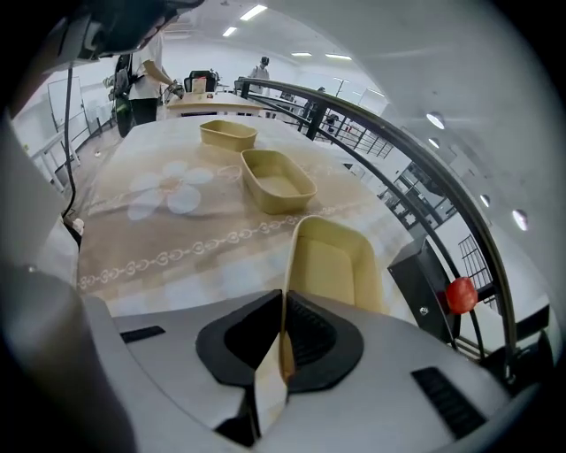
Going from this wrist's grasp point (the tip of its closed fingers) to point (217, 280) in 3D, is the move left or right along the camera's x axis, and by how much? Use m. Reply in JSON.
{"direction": "left", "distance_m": 0.073}

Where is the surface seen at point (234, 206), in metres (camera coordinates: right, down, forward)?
(-0.083, -0.031, 0.220)

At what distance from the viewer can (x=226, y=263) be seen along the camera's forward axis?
16.2 centimetres

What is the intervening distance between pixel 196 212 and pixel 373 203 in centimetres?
50.0

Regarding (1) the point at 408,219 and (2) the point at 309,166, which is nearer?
(2) the point at 309,166

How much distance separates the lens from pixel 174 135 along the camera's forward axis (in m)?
0.311

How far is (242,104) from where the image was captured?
34.49 inches

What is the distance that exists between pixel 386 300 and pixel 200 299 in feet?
0.994

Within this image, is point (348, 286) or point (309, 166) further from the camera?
point (309, 166)

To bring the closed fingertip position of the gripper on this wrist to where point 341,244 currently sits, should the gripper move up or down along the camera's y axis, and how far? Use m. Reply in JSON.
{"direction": "up", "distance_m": 0.026}

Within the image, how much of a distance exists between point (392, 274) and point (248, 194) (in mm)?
349

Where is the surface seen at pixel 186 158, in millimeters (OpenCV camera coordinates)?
(-231, -157, 259)

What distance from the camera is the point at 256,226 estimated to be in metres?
0.209

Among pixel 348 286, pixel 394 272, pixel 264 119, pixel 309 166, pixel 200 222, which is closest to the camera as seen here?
pixel 348 286

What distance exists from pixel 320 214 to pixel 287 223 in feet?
0.280

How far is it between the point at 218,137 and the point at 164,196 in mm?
215

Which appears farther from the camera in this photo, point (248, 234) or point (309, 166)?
point (309, 166)

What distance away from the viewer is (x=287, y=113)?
0.928m

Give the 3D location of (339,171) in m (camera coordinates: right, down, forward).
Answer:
(0.210, -0.202, 0.467)

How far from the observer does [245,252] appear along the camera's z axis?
179 millimetres

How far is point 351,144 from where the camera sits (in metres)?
4.025

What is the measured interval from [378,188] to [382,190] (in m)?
0.340

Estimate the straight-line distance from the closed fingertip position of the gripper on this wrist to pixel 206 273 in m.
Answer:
0.096

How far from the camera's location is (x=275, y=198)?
0.687ft

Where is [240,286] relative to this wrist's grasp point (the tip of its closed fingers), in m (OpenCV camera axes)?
(-0.046, 0.022, 0.044)

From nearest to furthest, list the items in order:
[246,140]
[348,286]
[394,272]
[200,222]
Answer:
[348,286] < [200,222] < [394,272] < [246,140]

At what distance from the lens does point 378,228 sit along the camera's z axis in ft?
1.069
